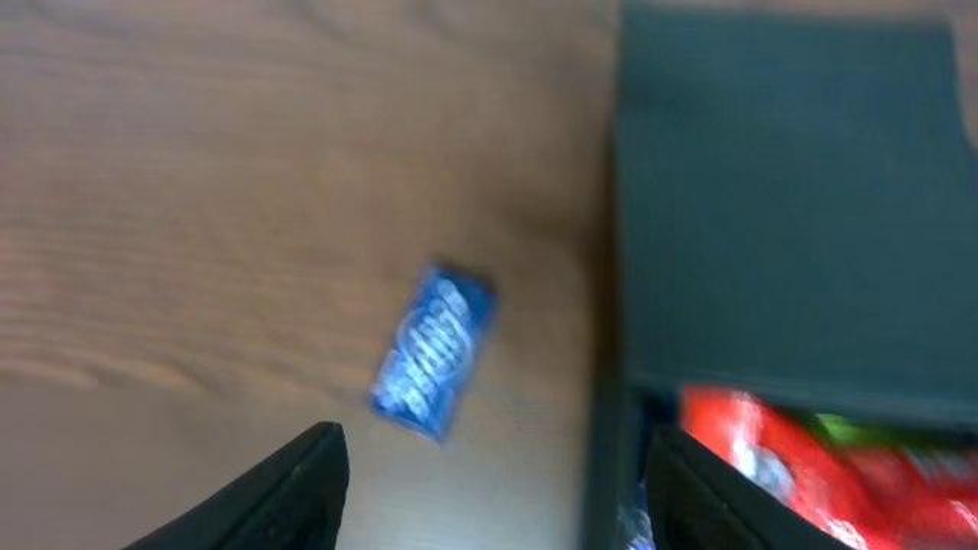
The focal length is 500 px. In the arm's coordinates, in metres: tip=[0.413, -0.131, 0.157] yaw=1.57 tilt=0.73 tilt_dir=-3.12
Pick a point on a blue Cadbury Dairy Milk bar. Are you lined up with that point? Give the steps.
Blue Cadbury Dairy Milk bar: at (425, 368)
Spot straight below the gripper: (496, 427)
Offset right in the image ≈ -0.035 m
Offset up in the image ≈ 0.027 m
Image right, in the arm's axes = (cos(yaw), sin(yaw)) = (cos(1.57), sin(1.57)) = (0.001, 1.000)
Image up, in the arm's axes = (-sin(yaw), cos(yaw)) = (-1.000, 0.001)
Move = offset right × image right + offset up × image up = -0.035 × (0.001, 1.000) + 0.027 × (-1.000, 0.001) = (-0.027, -0.035) m
Target = tip + move = (0.413, -0.131) + (-0.027, -0.035) = (0.386, -0.166) m
Distance to move = √((-0.027)² + (-0.035)²) = 0.044 m
Lined up (within 0.02 m)? 0.044 ≥ 0.02, so no
